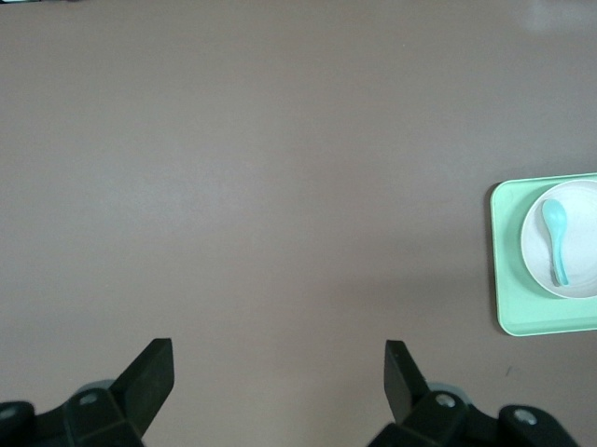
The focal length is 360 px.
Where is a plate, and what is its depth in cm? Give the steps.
Location: (576, 195)
Endpoints: (558, 184), (558, 295)
Size in the image = 295 - 184 = 111 px
Actual size: about 18.4 cm
Depth = focal length * actual size / size in the image = 360 * 18.4 / 111 = 59.7 cm
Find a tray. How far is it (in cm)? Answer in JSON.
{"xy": [529, 311], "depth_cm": 60.9}
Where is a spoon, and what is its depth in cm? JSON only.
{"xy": [554, 213], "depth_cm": 58.4}
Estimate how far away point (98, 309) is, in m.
0.610
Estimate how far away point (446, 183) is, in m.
0.605
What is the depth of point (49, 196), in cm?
60.2
